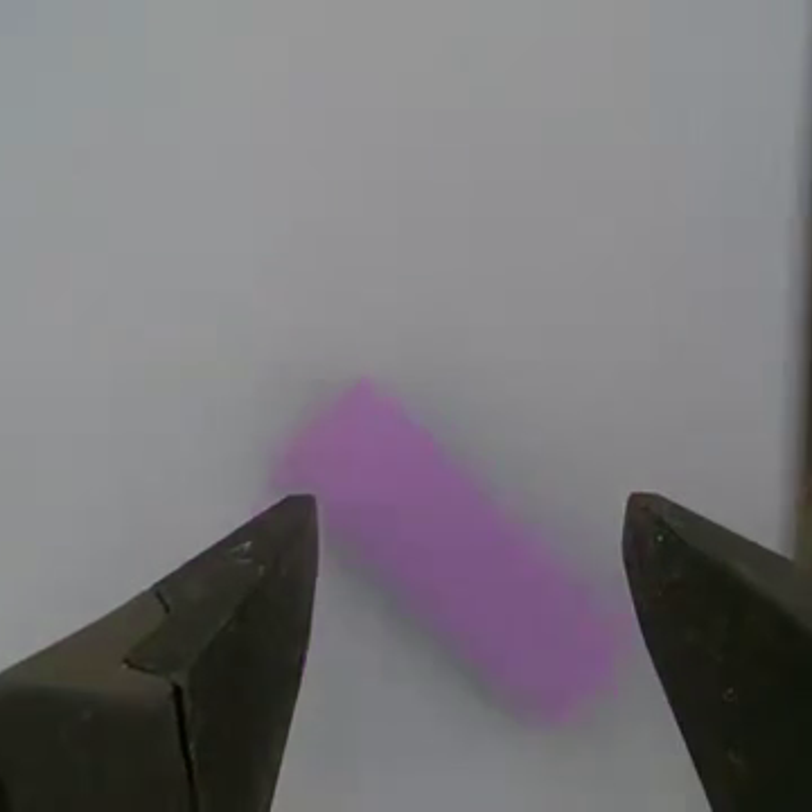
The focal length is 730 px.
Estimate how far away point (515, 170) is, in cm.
16.2
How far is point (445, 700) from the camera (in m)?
0.14
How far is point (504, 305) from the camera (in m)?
0.16
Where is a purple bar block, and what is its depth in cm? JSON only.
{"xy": [443, 553], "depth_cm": 14.5}
